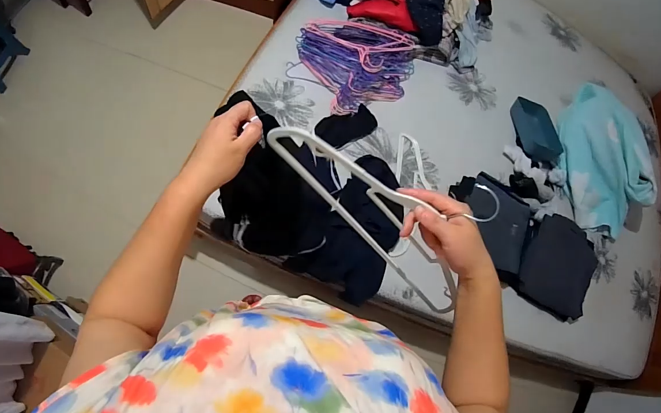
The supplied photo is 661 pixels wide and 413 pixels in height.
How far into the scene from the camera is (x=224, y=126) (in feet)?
1.33

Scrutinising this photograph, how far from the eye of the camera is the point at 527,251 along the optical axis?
1.03 m

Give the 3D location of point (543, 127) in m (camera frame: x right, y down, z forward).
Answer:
(0.848, -0.292, 1.191)

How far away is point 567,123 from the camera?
118.6 centimetres

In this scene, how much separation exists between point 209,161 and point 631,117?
1668 mm

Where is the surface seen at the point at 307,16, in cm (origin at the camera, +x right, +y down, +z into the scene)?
(-7.8, -73.4, 122.9)

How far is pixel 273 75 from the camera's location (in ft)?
3.76

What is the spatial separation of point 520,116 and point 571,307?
73.5 centimetres

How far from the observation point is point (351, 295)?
1.01 m

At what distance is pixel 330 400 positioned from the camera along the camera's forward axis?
0.26 metres

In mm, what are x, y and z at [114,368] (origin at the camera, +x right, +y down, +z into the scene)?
(-180, 143, 238)

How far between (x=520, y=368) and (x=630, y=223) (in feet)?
2.50

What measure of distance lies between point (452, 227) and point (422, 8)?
3.350 ft

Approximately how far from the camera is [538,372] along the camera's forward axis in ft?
4.01

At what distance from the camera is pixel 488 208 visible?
39.71 inches

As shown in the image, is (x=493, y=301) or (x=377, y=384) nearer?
(x=377, y=384)

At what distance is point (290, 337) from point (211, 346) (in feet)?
0.25

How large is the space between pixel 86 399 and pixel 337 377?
0.697ft

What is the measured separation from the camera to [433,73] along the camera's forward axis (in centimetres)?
124.3
